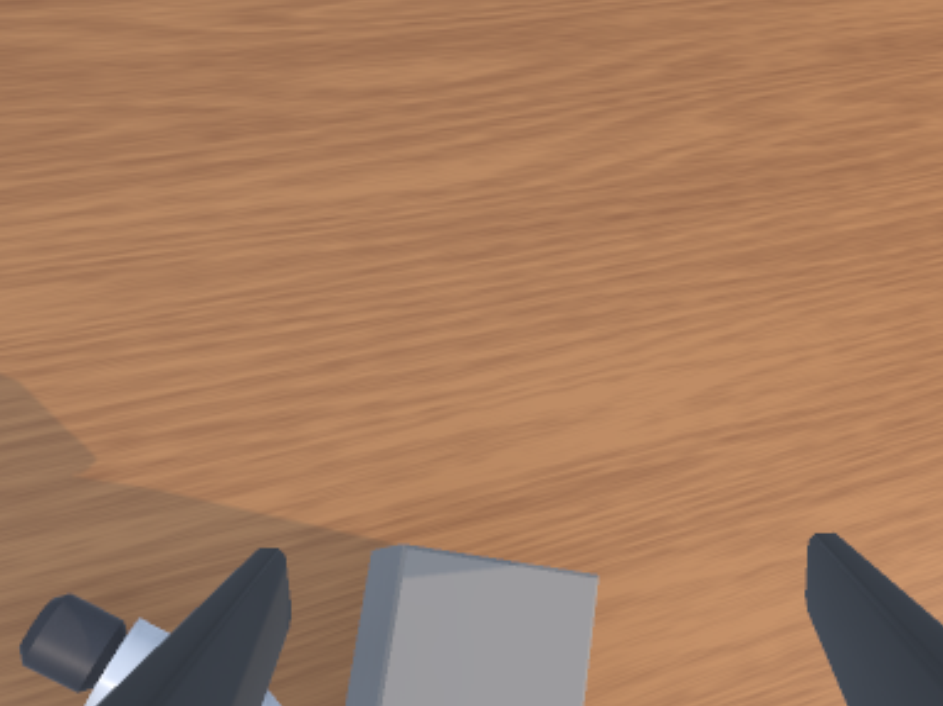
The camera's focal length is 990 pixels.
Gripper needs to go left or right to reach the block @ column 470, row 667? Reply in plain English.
To bring the tool in line with the block @ column 470, row 667, nudge it left.
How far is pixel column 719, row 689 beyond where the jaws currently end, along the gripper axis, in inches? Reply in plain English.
Along the tool axis, pixel column 719, row 689 sits beyond the tool tip by 1.5 in.
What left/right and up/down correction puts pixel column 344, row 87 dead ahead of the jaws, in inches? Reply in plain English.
Centering the claw on pixel column 344, row 87 means moving it 1.7 in to the left and 3.0 in up.
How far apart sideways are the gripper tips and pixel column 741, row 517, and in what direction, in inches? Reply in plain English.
To be in line with pixel column 741, row 517, the fingertips should slide 1.7 in to the right.
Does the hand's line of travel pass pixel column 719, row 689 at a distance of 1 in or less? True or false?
False.
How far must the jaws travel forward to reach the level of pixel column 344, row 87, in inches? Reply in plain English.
In the gripper's forward direction, the gap from the tips to pixel column 344, row 87 measures 2.9 in.
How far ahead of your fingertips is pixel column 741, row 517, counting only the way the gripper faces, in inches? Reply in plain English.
The approach depth from the fingertips to pixel column 741, row 517 is about 2.2 in.
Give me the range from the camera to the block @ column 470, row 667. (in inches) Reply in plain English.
The scene depth at the block @ column 470, row 667 is 6.4 in.
